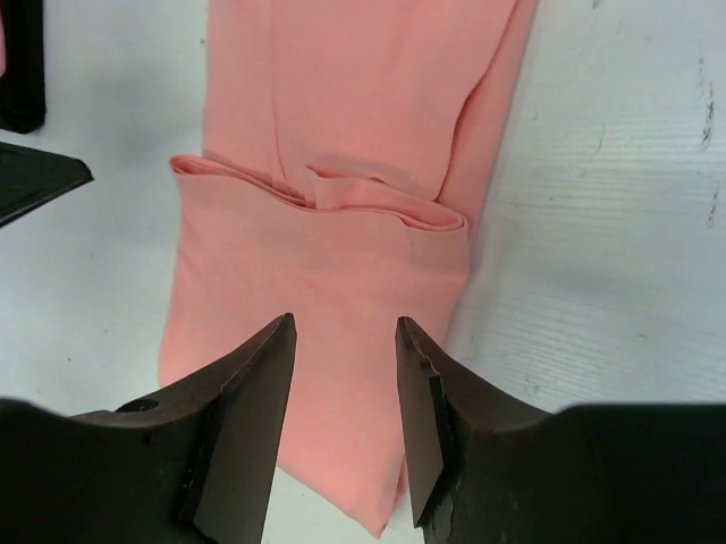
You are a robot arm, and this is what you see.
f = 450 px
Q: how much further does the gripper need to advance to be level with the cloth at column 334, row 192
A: 0.129 m
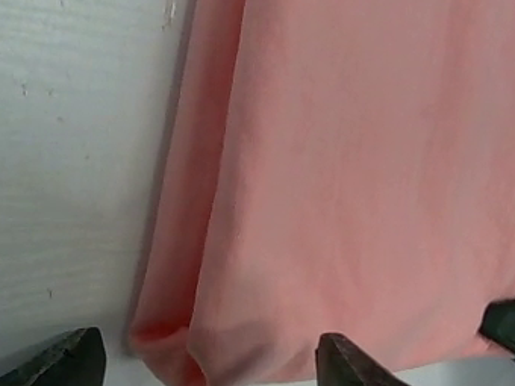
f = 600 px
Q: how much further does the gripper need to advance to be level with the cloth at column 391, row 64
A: 0.083 m
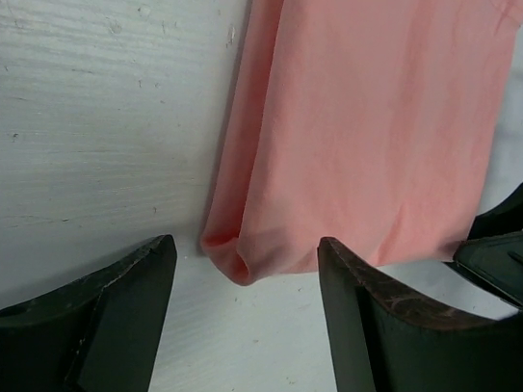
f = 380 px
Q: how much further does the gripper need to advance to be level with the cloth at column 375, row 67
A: 0.084 m
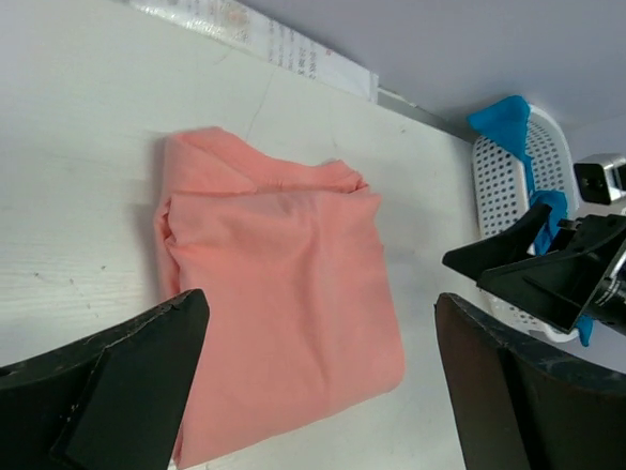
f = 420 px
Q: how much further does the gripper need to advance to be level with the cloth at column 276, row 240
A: 0.136 m
